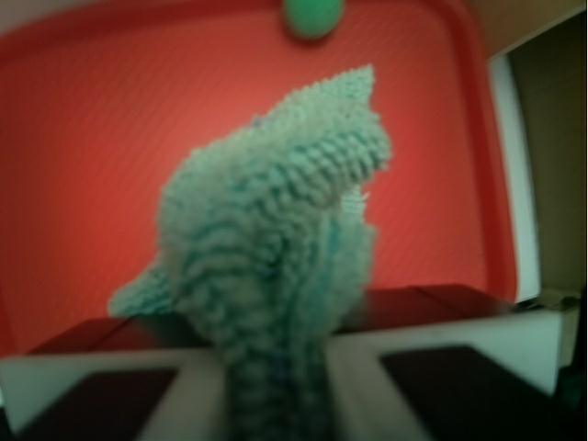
[request] Give me the depth of the spot at pixel (546, 128). A rough figure will do.
[reply] 0.21 metres, roughly.
[request] How far does the camera sit from the spot at pixel (72, 246)? A rough figure will do.
[reply] Roughly 0.20 metres.
[request] how far apart the spot at pixel (546, 128) and the spot at pixel (72, 246)
A rough figure will do.
[reply] They're about 0.35 metres apart.
